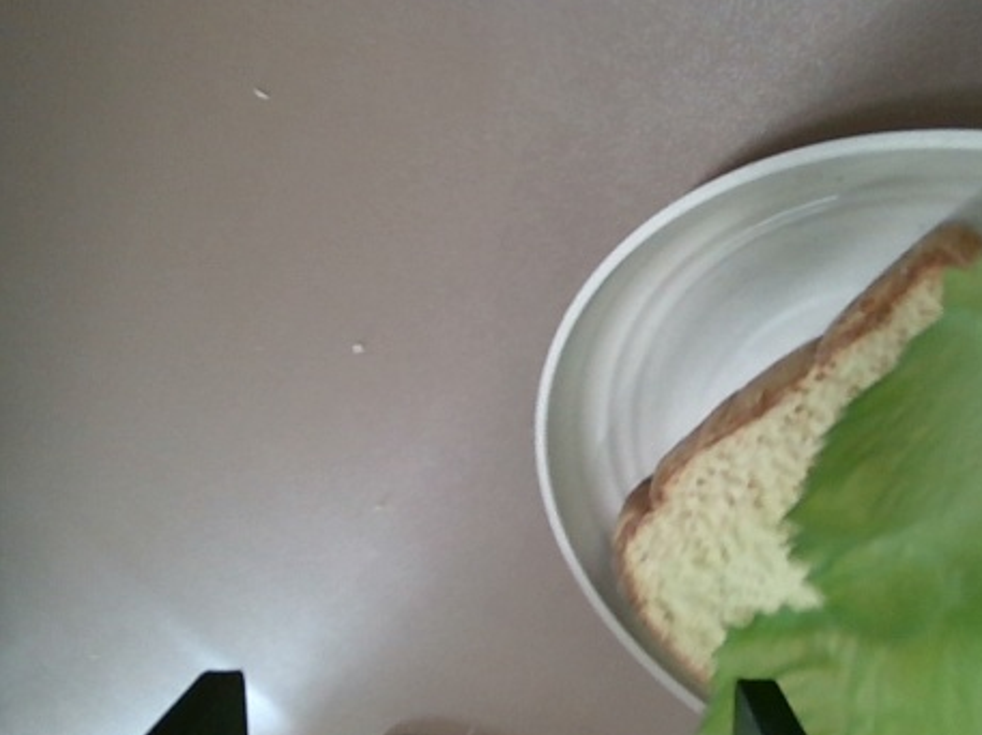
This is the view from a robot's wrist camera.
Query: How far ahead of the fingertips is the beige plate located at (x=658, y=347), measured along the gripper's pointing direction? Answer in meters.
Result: Roughly 0.062m.
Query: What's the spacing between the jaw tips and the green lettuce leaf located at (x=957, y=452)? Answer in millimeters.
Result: I'd put it at 99mm.
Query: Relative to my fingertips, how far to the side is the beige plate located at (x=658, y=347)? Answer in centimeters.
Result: 3.9cm right or so.
